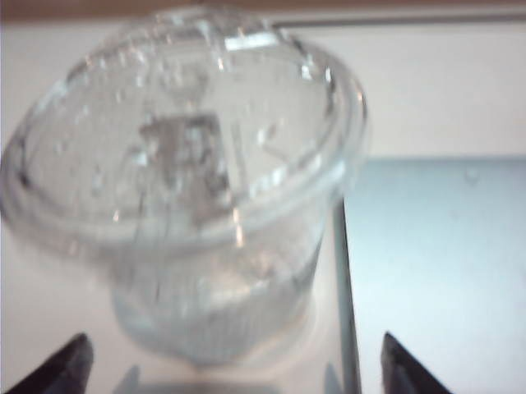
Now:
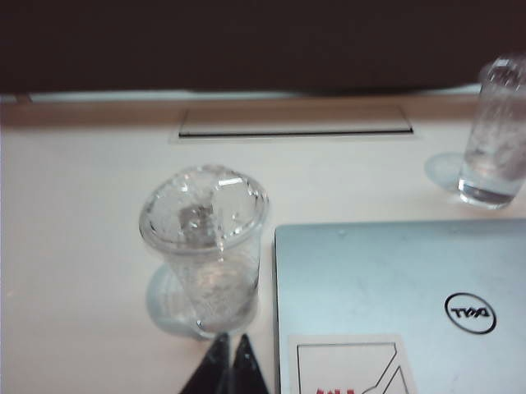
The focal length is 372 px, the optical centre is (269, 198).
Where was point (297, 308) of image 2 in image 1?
[393, 331]
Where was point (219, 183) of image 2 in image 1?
[225, 48]
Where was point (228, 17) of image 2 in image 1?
out of view
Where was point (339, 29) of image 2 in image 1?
out of view
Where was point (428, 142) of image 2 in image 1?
out of view
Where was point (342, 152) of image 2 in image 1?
[443, 41]
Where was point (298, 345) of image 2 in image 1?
out of view
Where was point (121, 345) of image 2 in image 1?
hidden
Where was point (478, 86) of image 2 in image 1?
out of view
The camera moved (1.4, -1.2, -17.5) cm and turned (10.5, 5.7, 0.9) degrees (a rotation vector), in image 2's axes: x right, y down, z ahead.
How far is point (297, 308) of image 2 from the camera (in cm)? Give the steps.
Match in image 1: (393, 331)
Lens distortion: small
With the camera's turn undone = (393, 331) rotated by (-10.5, -5.7, -0.9) degrees = (365, 407)
Disparity in y = 407 - 308 = 99 px
Pixels from centre = 407 - 198 = 209 px
Depth = (focal length * move down - pixels from centre * move ahead) / disparity = (372 * (-1.2) - 209 * (-17.5)) / 99 = (-446.4 - (-3657.5)) / 99 = 3211.1 / 99 = 32.4 cm
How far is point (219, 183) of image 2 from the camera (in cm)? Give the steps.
Match in image 1: (225, 48)
Lens distortion: small
With the camera's turn undone = (225, 48) rotated by (-10.5, -5.7, -0.9) degrees = (188, 122)
Disparity in y = 122 - 183 = -61 px
Pixels from centre = 122 - 198 = -76 px
Depth = (focal length * move down - pixels from centre * move ahead) / disparity = (372 * (-1.2) - (-76) * (-17.5)) / (-61) = (-446.4 - 1330) / (-61) = -1776.4 / (-61) = 29.1 cm
